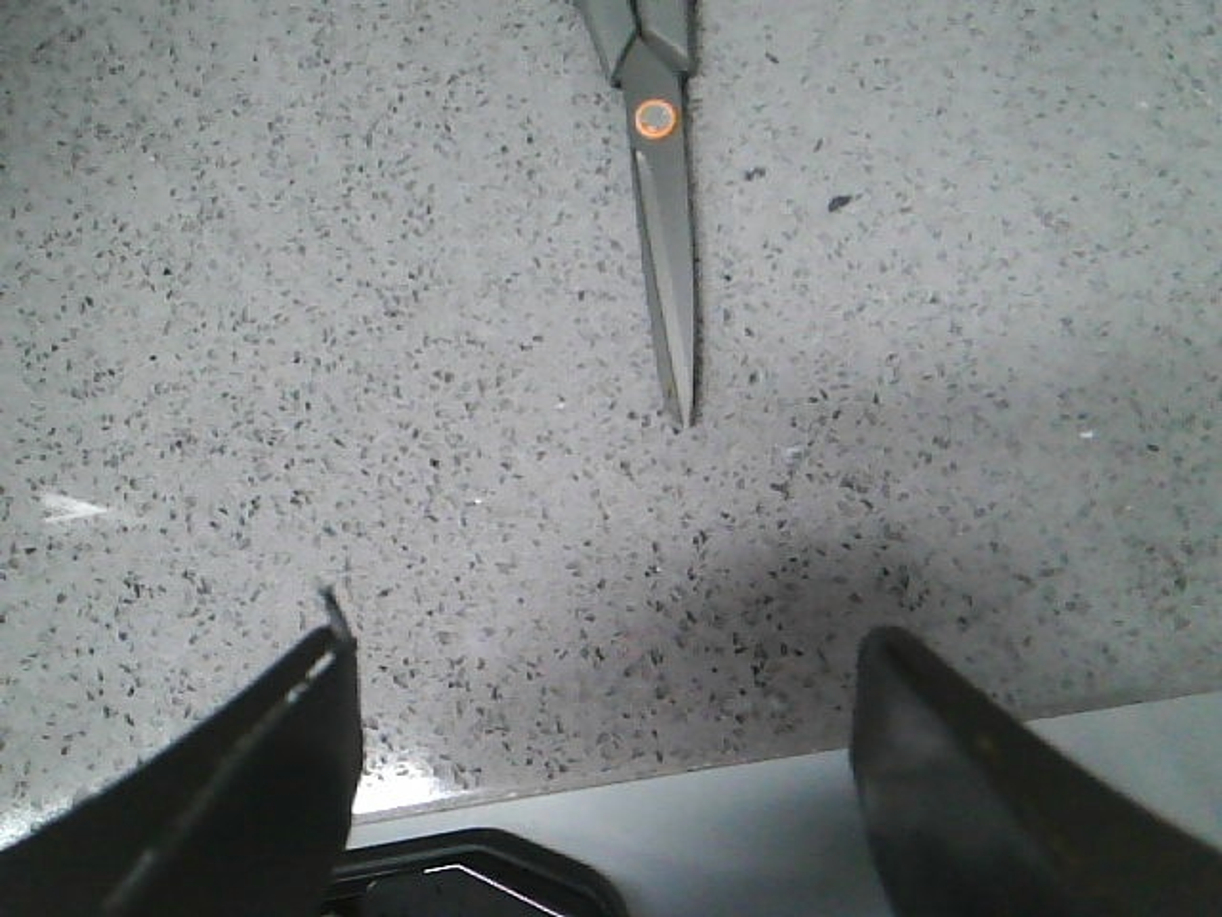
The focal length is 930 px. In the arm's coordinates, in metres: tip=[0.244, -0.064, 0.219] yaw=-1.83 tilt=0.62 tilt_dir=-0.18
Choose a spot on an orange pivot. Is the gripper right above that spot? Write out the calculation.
Orange pivot: at (655, 119)
Going straight down, the gripper lands at: (649, 690)
Error right in the picture ≈ 0.008 m
Error up in the picture ≈ 0.144 m
Picture right, in the arm's axes = (cos(yaw), sin(yaw)) = (cos(-1.83), sin(-1.83)) = (-0.256, -0.967)
Picture up, in the arm's axes = (-sin(yaw), cos(yaw)) = (0.967, -0.256)
Move = error right * picture right + error up * picture up = 0.008 * (-0.256, -0.967) + 0.144 * (0.967, -0.256) = (0.137, -0.045) m
Target = tip + move = (0.244, -0.064) + (0.137, -0.045) = (0.381, -0.109) m
Length of the move = sqrt(0.137^2 + (-0.045)^2) = 0.144 m
Lined up (within 0.02 m)? 0.144 >= 0.02, so no
